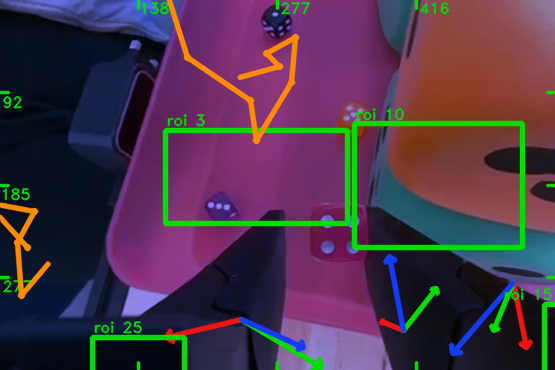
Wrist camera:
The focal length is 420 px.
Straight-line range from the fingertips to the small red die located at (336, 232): 5 millimetres.
